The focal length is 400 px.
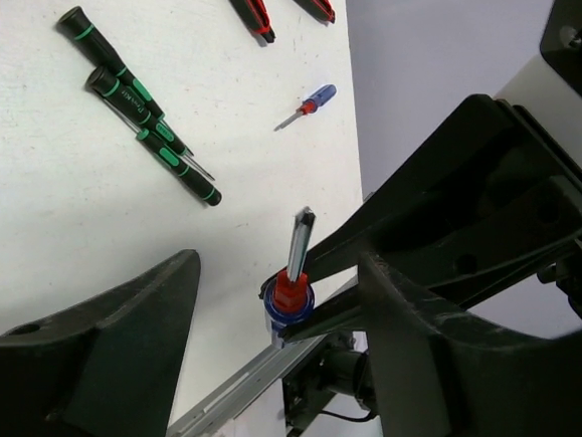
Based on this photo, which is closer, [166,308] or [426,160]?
[166,308]

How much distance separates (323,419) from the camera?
0.610 m

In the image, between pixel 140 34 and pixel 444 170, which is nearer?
pixel 444 170

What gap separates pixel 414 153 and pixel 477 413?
0.123 m

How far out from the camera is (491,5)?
0.616 meters

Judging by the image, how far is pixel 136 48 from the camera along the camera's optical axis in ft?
1.053

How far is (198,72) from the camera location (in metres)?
0.379

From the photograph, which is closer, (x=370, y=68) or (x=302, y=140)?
(x=302, y=140)

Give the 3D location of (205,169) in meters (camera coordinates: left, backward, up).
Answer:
(0.084, -0.390, 0.049)

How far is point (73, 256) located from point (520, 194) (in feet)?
0.912

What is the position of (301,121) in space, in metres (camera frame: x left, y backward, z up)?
(-0.014, -0.541, 0.134)

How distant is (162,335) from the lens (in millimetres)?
110

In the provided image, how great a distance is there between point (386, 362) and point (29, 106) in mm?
270

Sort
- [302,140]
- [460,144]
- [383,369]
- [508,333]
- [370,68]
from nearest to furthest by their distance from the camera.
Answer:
[508,333], [383,369], [460,144], [302,140], [370,68]

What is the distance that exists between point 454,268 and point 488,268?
0.012 metres

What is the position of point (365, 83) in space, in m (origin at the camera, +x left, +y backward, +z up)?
(-0.142, -0.750, 0.257)

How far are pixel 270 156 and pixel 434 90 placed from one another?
0.376 m

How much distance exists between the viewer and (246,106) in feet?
1.449

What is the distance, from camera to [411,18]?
680mm

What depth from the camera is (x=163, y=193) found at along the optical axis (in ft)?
1.137

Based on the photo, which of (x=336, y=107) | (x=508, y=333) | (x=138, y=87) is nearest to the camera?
(x=508, y=333)

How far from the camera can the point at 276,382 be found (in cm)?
49.0

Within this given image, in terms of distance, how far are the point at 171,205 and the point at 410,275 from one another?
0.827 ft
